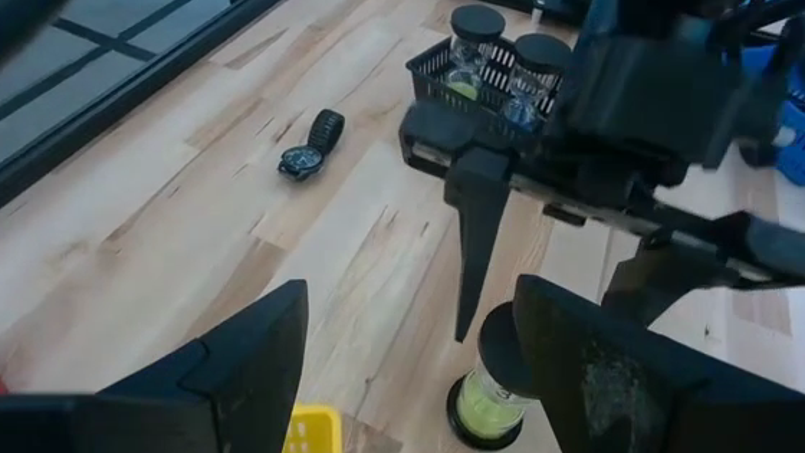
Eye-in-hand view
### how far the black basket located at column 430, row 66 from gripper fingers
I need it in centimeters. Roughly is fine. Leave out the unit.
37

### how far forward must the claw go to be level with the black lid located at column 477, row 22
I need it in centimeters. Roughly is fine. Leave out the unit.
33

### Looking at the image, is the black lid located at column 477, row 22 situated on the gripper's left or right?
right

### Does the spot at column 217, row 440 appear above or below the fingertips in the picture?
below

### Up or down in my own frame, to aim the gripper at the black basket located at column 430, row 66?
up

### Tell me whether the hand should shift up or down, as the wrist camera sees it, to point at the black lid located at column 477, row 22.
up

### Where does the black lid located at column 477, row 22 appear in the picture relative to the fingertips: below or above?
above

